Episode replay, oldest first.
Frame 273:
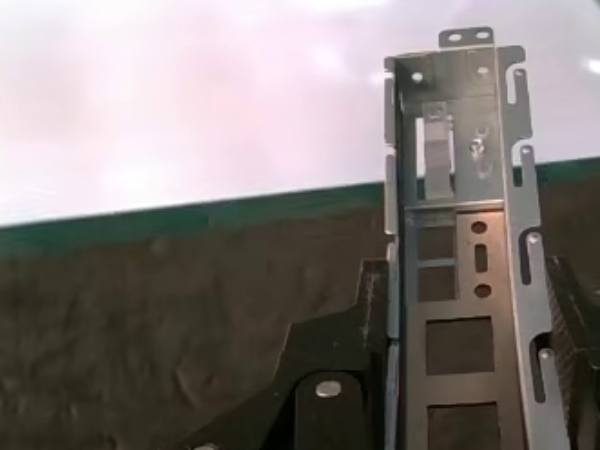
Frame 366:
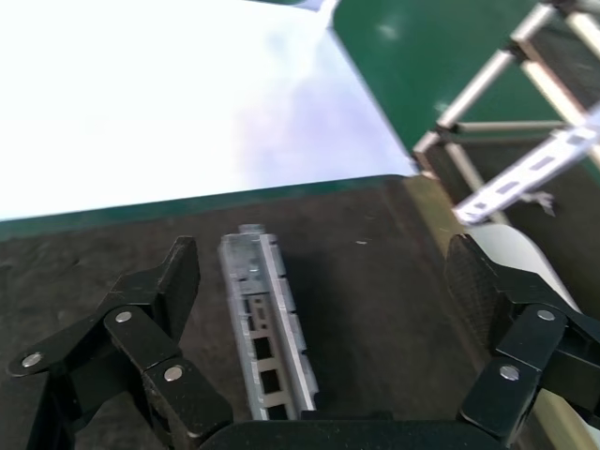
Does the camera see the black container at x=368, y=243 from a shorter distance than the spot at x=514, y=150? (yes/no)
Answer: Yes.
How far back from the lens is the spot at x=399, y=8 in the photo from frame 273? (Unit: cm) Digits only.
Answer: 53.8
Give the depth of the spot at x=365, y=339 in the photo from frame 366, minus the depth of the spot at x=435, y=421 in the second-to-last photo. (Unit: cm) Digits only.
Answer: 14.1
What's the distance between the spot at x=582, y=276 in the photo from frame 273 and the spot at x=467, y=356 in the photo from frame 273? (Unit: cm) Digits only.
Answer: 13.0
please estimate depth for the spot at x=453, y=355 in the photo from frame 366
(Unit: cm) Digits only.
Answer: 30.5
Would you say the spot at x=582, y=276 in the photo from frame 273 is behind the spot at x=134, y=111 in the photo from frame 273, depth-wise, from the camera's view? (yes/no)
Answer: No.
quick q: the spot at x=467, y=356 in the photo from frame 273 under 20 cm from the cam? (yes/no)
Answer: Yes.
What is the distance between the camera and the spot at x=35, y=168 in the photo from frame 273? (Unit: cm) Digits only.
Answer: 41.0
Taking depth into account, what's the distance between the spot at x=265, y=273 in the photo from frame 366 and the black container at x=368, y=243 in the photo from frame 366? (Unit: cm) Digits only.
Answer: 10.4
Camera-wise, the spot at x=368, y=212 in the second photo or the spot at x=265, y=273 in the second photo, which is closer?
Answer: spot at x=265, y=273 in the second photo
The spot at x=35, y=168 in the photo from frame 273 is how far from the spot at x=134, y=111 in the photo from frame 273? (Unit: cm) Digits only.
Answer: 6.2
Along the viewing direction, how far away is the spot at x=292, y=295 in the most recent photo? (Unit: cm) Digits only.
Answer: 28.1
